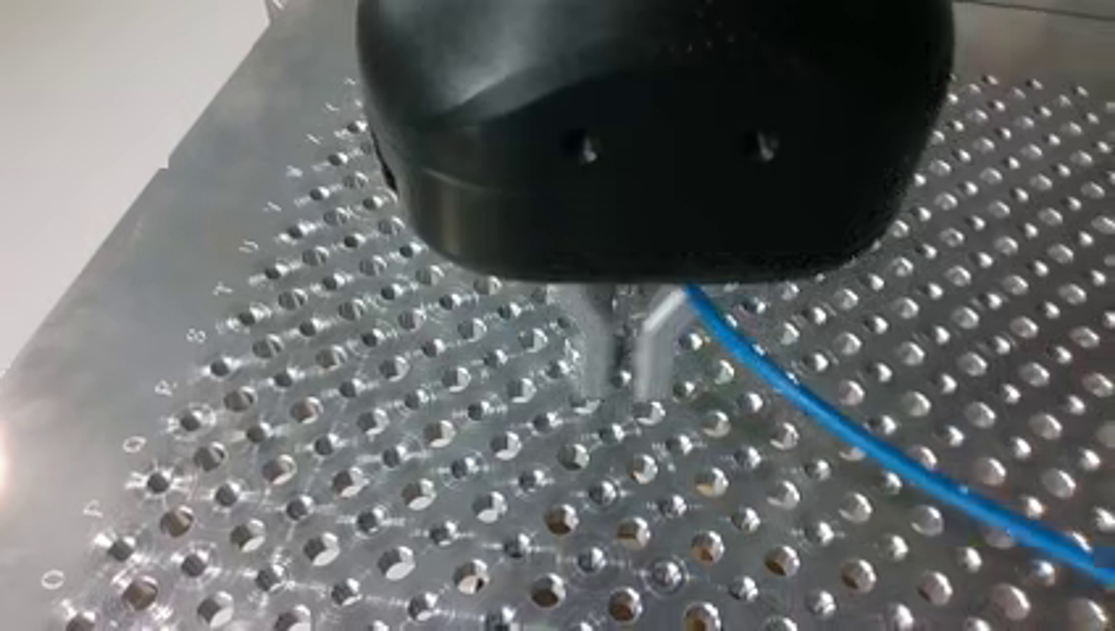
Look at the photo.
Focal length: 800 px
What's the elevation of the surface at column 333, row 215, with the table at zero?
Around 0.0 inches.
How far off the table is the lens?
Around 8.0 inches.
